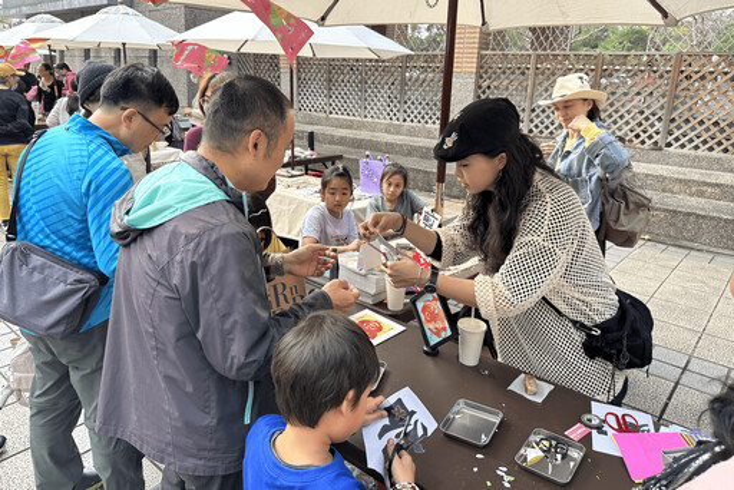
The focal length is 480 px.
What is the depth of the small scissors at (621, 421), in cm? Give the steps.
Edge pixels: (604, 421), (639, 424)
Real span parallel to the image plane: about 11.0 cm
Span in pixels = sqrt((639 - 604)^2 + (424 - 421)^2) = 35 px
Depth = focal length * real span / span in pixels = 480 * 11.0 / 35 = 150.9 cm
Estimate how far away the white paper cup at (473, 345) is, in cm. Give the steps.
Edge pixels: (472, 317), (472, 367)
Real span parallel to the image plane: about 18.6 cm
Span in pixels = 367 - 317 = 50 px
Depth = focal length * real span / span in pixels = 480 * 18.6 / 50 = 178.6 cm
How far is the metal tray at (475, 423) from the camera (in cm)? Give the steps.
Edge pixels: (447, 413), (496, 431)
Real span parallel to the image plane: about 16.0 cm
Span in pixels = sqrt((496 - 447)^2 + (431 - 413)^2) = 52 px
Depth = focal length * real span / span in pixels = 480 * 16.0 / 52 = 147.7 cm
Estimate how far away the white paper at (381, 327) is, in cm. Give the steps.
Edge pixels: (349, 316), (405, 329)
Real span parallel to the image plane: about 25.3 cm
Span in pixels = sqrt((405 - 349)^2 + (329 - 316)^2) = 57 px
Depth = focal length * real span / span in pixels = 480 * 25.3 / 57 = 213.1 cm
